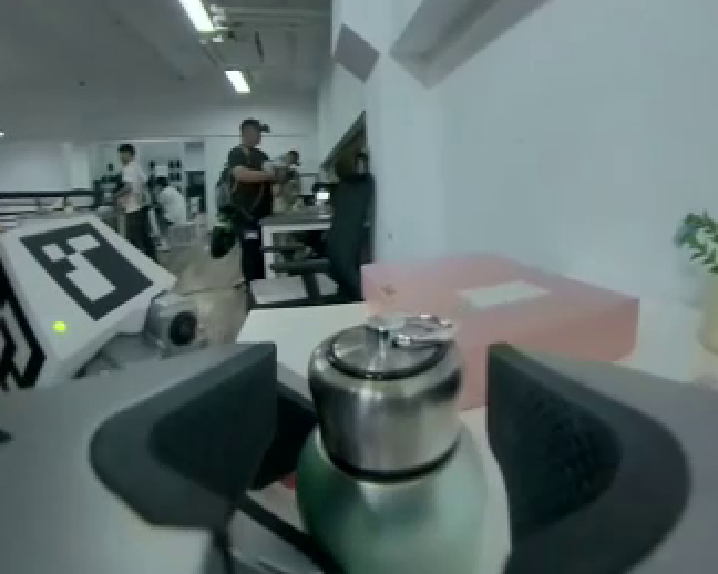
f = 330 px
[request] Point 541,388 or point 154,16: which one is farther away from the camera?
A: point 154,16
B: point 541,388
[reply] A: point 154,16
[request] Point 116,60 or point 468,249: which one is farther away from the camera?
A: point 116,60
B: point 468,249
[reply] A: point 116,60
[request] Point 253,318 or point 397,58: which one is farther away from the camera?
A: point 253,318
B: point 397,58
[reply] B: point 397,58
